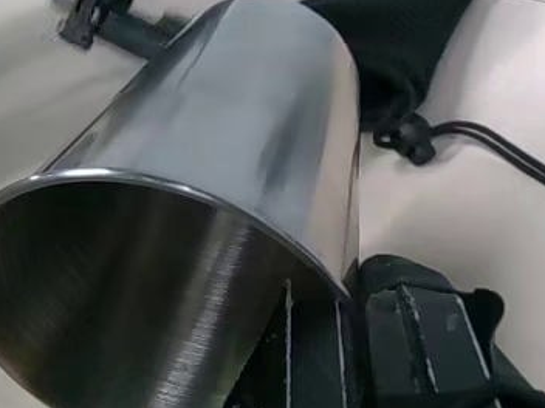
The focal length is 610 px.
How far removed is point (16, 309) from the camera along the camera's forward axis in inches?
3.67

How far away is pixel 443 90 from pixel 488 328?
20.8 centimetres

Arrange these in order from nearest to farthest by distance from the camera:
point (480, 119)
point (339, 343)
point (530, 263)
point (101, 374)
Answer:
point (339, 343) → point (101, 374) → point (530, 263) → point (480, 119)

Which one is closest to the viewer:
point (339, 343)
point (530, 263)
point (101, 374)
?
point (339, 343)

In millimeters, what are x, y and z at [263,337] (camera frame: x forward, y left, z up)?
(71, 1, -16)

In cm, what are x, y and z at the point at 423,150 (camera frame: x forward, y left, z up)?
(22.4, -5.6, 2.0)

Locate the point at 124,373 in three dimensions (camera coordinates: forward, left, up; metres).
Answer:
(0.112, 0.027, -0.031)

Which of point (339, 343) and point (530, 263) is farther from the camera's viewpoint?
point (530, 263)

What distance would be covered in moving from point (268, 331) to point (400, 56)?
0.213 metres

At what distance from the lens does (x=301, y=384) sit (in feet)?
0.208

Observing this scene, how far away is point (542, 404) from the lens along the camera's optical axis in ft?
0.201

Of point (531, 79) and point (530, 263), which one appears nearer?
point (530, 263)

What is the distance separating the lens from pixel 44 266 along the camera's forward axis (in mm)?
99

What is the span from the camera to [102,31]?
24.0 centimetres

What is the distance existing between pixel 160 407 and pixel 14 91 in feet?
0.999

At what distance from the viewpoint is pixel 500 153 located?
220 mm

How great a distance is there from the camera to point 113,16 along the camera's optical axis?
0.777 feet

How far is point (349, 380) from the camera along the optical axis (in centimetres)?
6.4

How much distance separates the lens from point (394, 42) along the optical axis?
10.69 inches

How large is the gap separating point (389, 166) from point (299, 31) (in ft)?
0.360

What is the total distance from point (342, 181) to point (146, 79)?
37mm

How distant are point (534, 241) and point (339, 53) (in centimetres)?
9.5

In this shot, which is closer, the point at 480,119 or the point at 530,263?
the point at 530,263
